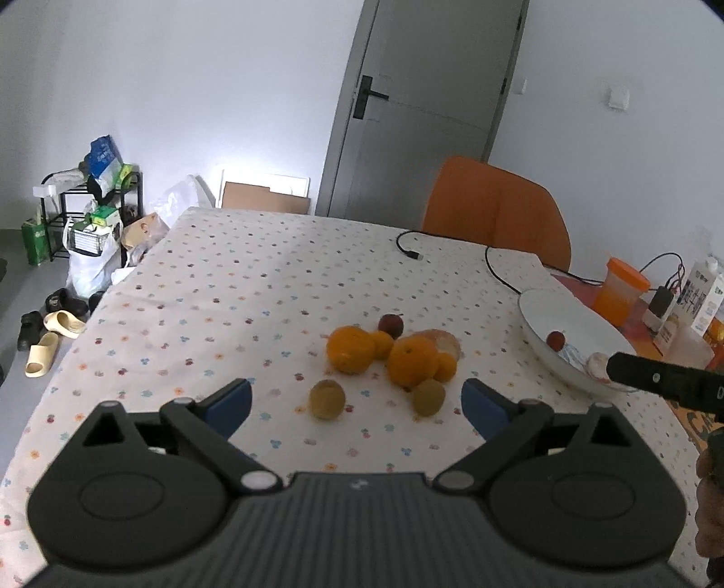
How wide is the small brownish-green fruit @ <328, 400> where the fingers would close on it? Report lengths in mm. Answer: about 25mm
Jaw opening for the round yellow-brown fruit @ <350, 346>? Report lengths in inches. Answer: about 1.5in
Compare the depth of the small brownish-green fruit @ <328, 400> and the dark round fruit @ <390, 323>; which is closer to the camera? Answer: the small brownish-green fruit
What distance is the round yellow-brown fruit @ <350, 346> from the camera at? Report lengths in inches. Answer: about 10.3in
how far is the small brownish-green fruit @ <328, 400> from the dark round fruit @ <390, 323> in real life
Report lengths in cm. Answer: about 12.2cm
